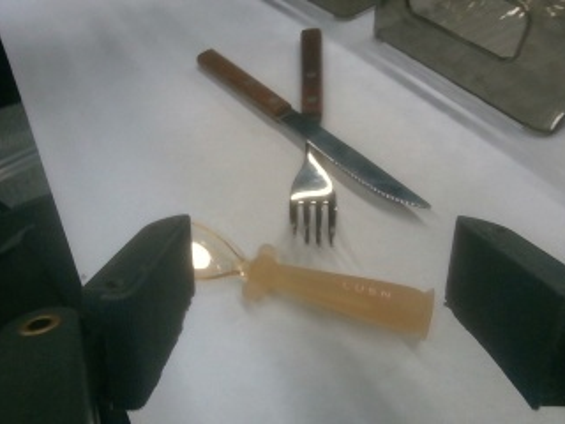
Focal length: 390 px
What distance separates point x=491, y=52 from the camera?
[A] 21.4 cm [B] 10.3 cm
A
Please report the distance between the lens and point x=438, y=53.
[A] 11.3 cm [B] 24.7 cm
B
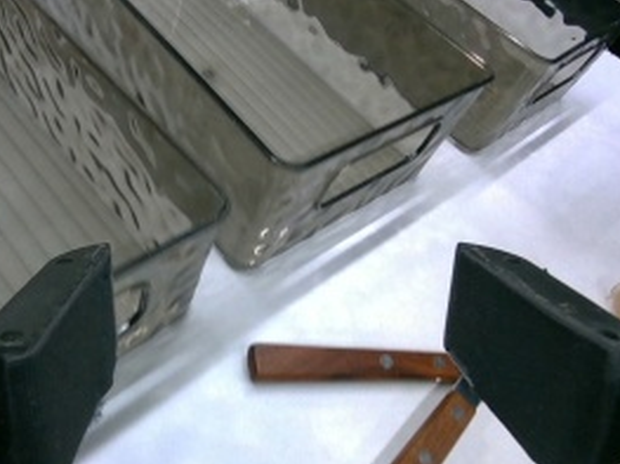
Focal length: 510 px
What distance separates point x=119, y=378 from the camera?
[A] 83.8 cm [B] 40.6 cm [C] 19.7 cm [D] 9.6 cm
C
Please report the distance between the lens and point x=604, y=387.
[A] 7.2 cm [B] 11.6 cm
A
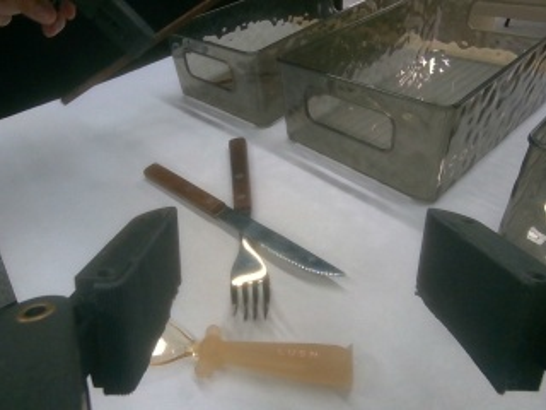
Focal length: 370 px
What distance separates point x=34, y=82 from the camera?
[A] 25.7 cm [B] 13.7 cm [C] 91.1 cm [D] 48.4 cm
C
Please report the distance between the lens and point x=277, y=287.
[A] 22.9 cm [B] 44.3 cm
A
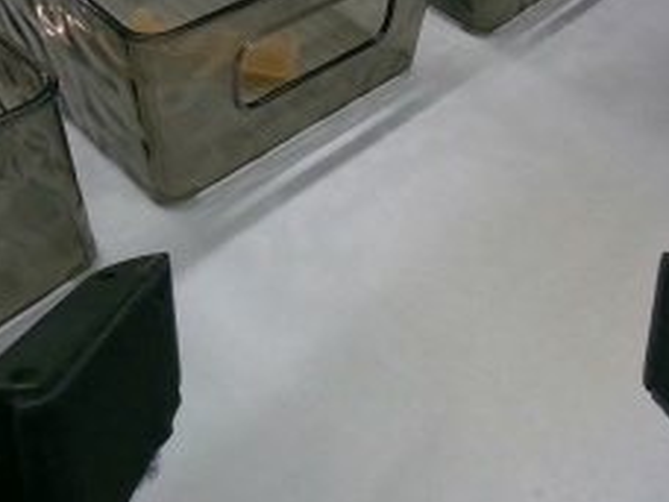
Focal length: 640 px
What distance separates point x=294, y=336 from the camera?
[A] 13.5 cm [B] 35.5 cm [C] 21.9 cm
C
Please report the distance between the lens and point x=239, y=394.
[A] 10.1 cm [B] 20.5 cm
B
